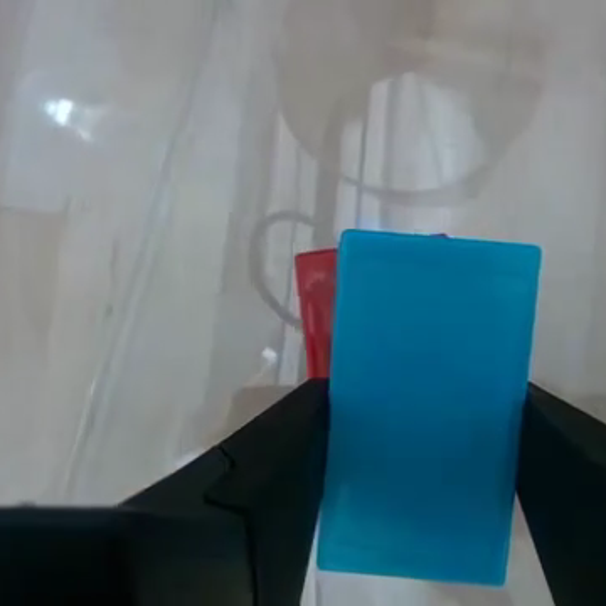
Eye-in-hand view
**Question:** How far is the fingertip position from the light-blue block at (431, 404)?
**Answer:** approx 0.014 m

